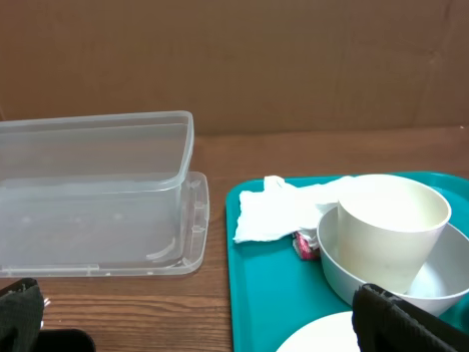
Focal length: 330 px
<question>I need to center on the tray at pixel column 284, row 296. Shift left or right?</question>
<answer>right</answer>
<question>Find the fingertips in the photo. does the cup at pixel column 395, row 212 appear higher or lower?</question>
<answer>higher</answer>
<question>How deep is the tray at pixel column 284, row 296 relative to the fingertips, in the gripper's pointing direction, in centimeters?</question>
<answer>14.3</answer>
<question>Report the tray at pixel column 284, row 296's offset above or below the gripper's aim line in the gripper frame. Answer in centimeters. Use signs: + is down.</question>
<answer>14.5</answer>
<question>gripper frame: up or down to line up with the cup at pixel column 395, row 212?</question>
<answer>down</answer>
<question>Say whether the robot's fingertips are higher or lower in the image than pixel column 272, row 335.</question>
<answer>higher</answer>
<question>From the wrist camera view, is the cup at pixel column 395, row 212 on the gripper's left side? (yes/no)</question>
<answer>no</answer>
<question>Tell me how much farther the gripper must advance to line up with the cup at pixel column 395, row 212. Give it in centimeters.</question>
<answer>15.6</answer>
